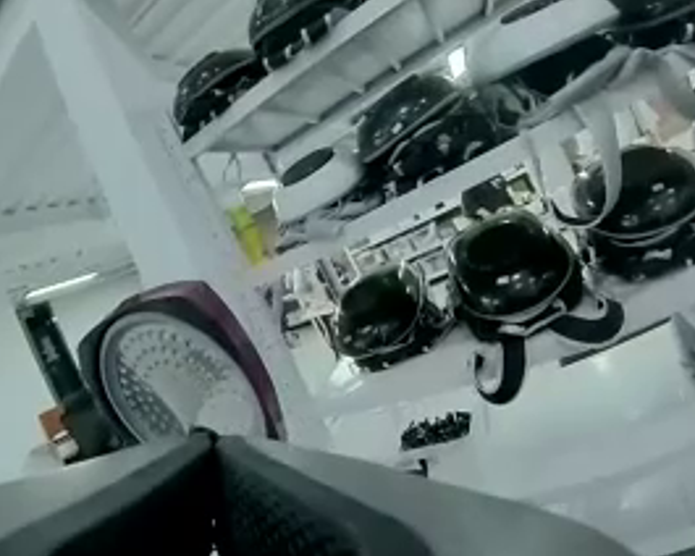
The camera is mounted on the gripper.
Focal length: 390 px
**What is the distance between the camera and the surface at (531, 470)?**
About 1103 mm.

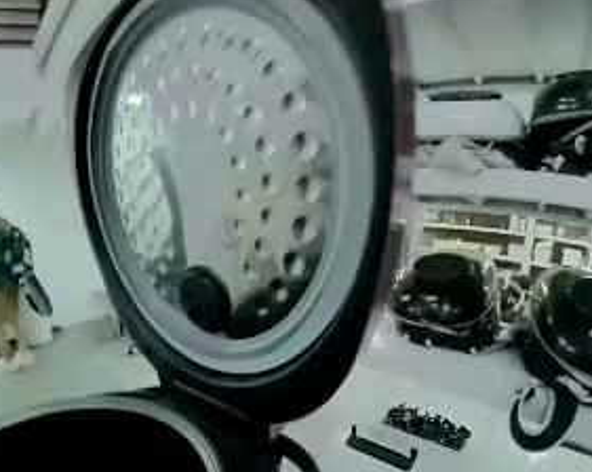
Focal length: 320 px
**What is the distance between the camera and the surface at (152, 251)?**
About 241 mm.

